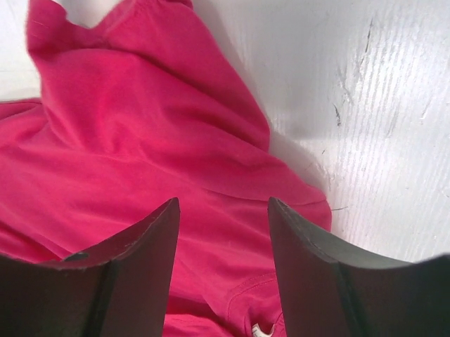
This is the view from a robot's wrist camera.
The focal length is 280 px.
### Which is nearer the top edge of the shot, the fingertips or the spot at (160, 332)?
the fingertips

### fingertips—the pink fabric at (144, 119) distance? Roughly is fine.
8 centimetres

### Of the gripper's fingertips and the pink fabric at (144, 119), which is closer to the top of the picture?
the pink fabric at (144, 119)

